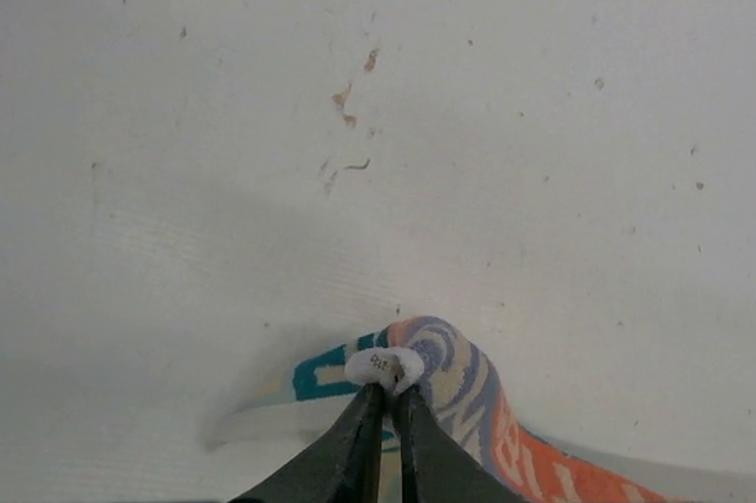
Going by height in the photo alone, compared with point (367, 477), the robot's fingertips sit higher.
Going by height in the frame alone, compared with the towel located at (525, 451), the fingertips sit higher.
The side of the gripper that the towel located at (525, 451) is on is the right.
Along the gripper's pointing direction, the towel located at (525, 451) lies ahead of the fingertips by 2.9 inches.
